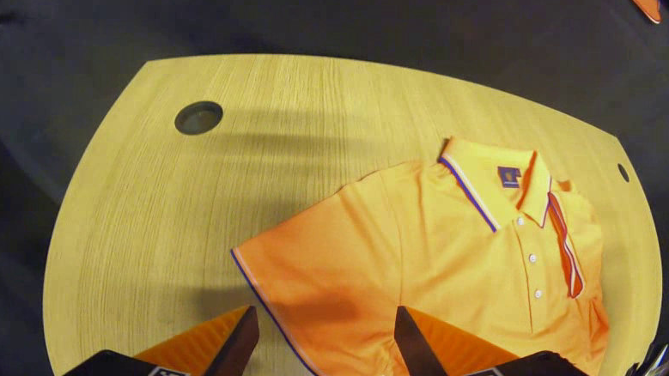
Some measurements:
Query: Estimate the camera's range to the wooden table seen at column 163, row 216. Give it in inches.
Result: 8.6 inches
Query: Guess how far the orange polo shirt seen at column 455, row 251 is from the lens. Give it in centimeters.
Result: 24.0 centimeters
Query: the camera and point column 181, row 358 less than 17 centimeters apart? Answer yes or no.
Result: yes
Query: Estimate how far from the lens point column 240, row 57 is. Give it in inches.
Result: 14.0 inches
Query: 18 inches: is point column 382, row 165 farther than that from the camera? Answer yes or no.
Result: no
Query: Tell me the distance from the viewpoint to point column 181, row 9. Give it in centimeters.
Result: 24.6 centimeters
